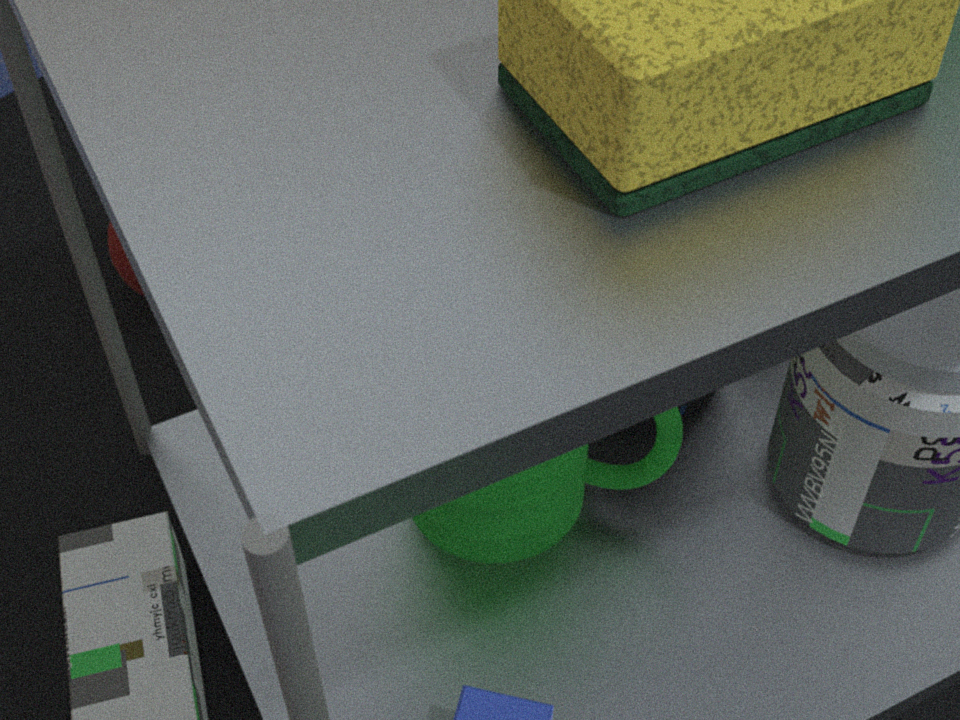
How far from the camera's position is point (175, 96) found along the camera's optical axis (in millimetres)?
305

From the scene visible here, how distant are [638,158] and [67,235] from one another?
0.29 metres

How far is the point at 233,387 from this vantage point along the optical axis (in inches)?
9.63

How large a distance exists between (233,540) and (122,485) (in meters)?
0.07

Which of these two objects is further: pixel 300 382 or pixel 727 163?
pixel 727 163

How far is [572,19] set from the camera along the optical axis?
10.25 inches

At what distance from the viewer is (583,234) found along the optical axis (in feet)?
0.89

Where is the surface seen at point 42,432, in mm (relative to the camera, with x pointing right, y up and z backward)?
(-204, -34, -593)

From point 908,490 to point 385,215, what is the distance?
0.29m

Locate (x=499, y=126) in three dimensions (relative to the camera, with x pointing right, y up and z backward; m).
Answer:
(0.005, 0.054, -0.296)

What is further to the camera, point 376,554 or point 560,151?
point 376,554

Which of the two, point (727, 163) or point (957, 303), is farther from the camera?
point (957, 303)

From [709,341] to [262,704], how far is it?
11.86 inches

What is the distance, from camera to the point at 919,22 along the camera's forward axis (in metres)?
0.28

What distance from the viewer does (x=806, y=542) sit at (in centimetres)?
53.4

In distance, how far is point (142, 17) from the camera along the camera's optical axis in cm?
32.7

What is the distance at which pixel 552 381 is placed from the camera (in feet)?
0.80

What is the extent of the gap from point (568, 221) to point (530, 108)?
0.114ft

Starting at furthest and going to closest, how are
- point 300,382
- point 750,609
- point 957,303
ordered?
1. point 750,609
2. point 957,303
3. point 300,382

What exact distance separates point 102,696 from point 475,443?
0.28 m

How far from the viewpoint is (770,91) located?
0.27m

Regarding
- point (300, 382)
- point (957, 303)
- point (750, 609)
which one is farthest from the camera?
point (750, 609)

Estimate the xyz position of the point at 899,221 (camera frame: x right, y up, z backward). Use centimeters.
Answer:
(9.0, 3.0, -27.4)
